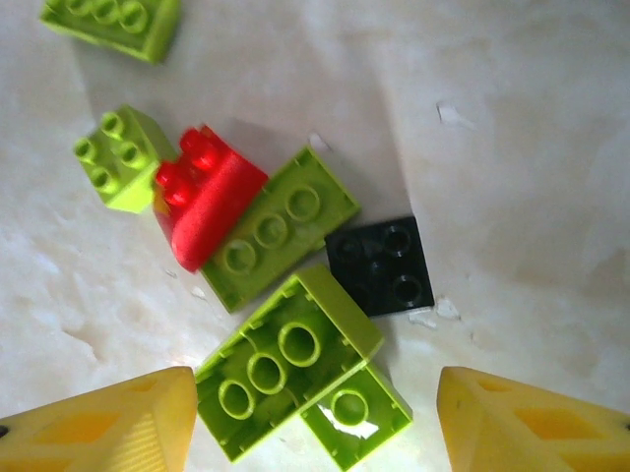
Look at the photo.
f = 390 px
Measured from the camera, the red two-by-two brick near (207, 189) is 5.3 inches away.
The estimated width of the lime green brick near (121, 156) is 1.5 inches.
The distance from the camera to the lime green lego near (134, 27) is 6.5 inches.
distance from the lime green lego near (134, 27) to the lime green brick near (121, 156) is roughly 2.4 inches
